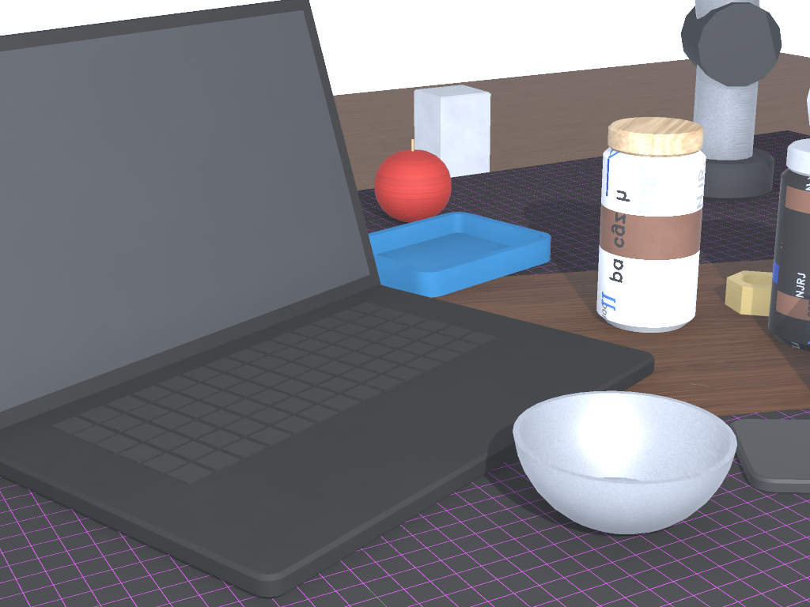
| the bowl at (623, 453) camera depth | 0.681 m. |
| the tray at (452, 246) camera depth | 1.072 m. |
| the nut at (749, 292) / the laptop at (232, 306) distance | 0.357 m. |
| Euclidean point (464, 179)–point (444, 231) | 0.213 m. |
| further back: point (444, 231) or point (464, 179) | Point (464, 179). |
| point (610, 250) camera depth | 0.879 m. |
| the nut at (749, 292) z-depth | 0.914 m. |
